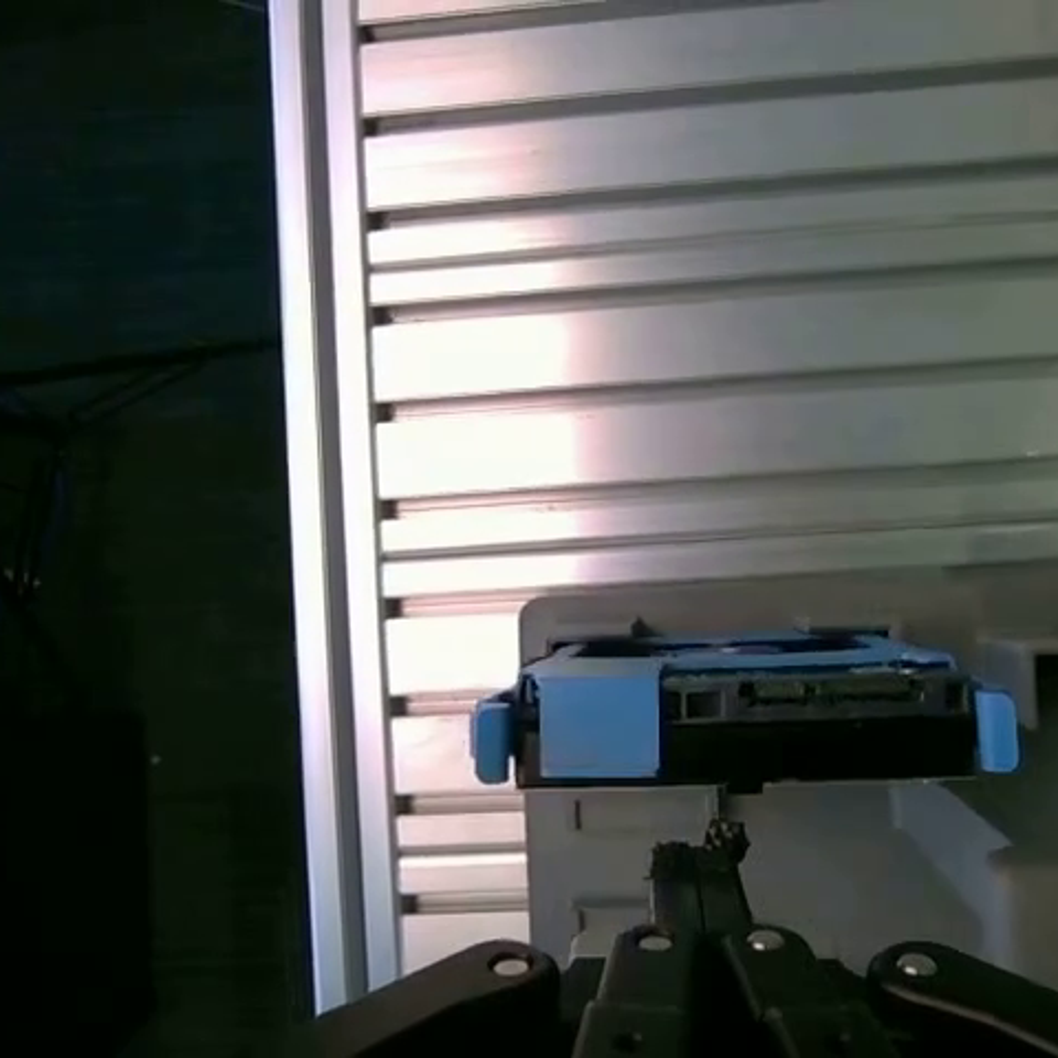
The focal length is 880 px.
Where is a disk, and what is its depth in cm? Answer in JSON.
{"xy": [743, 708], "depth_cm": 19.1}
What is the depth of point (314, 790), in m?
0.353
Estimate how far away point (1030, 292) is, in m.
0.340
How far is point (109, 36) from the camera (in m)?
1.221
